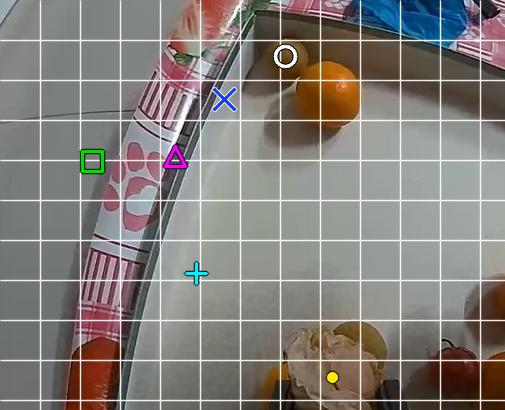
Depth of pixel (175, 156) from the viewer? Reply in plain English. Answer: I'd estimate 21.1cm.
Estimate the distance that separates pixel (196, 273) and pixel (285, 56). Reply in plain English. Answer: Just about 12.4cm.
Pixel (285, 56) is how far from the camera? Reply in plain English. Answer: About 20.0cm.
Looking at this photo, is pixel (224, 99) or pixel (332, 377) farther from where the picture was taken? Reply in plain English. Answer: Pixel (224, 99) is more distant.
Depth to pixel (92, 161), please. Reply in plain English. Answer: The camera is 42.1cm from pixel (92, 161).
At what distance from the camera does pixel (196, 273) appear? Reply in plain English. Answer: I'd estimate 19.3cm.
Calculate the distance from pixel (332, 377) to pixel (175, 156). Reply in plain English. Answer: I'd say 15.3cm.
